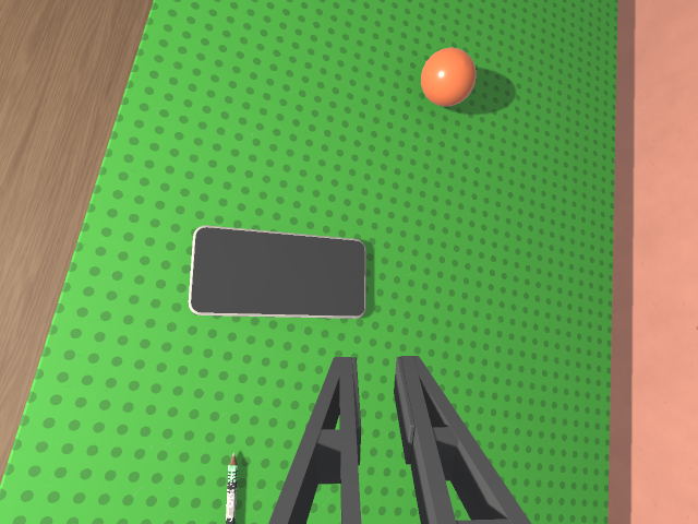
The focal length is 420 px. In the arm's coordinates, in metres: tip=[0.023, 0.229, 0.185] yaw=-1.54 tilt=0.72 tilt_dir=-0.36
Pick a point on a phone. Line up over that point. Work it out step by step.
Phone: at (276, 274)
Going straight down, the gripper lands at: (247, 344)
Error right in the image ≈ 0.023 m
Error up in the image ≈ 0.059 m
Image right, in the arm's axes = (cos(yaw), sin(yaw)) = (cos(-1.54), sin(-1.54)) = (0.031, -1.000)
Image up, in the arm's axes = (-sin(yaw), cos(yaw)) = (1.000, 0.031)
Move = error right * image right + error up * image up = 0.023 * (0.031, -1.000) + 0.059 * (1.000, 0.031) = (0.060, -0.021) m
Target = tip + move = (0.023, 0.229) + (0.060, -0.021) = (0.083, 0.208) m
Distance to move = sqrt(0.060^2 + (-0.021)^2) = 0.064 m
Lined up to begin with (within 0.02 m)? 0.064 >= 0.02, so no
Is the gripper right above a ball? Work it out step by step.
Ball: at (448, 76)
Going straight down, the gripper lands at: (247, 344)
Error right in the image ≈ 0.184 m
Error up in the image ≈ 0.257 m
Image right, in the arm's axes = (cos(yaw), sin(yaw)) = (cos(-1.54), sin(-1.54)) = (0.031, -1.000)
Image up, in the arm's axes = (-sin(yaw), cos(yaw)) = (1.000, 0.031)
Move = error right * image right + error up * image up = 0.184 * (0.031, -1.000) + 0.257 * (1.000, 0.031) = (0.263, -0.176) m
Target = tip + move = (0.023, 0.229) + (0.263, -0.176) = (0.286, 0.053) m
Distance to move = sqrt(0.263^2 + (-0.176)^2) = 0.316 m
Lined up (within 0.02 m)? 0.316 >= 0.02, so no
